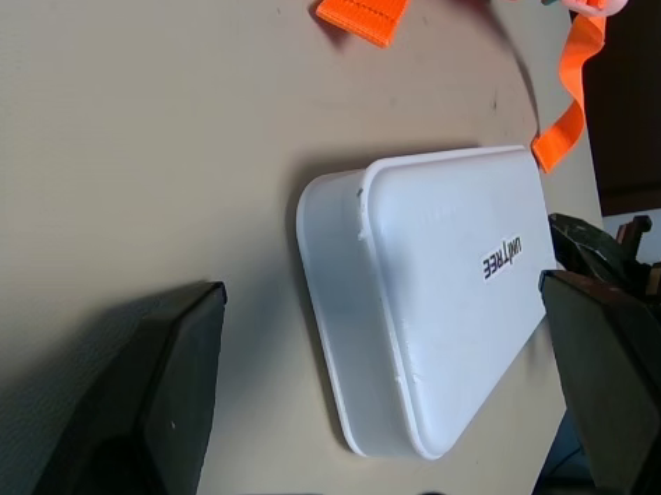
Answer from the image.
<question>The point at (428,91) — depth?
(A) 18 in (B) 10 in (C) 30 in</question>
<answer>B</answer>
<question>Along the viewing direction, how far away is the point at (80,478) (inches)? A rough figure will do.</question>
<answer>3 in</answer>
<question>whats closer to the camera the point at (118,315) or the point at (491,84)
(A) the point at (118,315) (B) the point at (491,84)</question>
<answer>A</answer>
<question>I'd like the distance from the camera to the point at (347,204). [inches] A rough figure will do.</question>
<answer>6 in</answer>
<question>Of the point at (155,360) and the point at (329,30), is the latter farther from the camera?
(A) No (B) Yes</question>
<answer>B</answer>
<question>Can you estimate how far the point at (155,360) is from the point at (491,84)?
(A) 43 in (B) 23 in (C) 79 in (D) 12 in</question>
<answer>D</answer>
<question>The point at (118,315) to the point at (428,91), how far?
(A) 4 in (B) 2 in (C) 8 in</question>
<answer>C</answer>
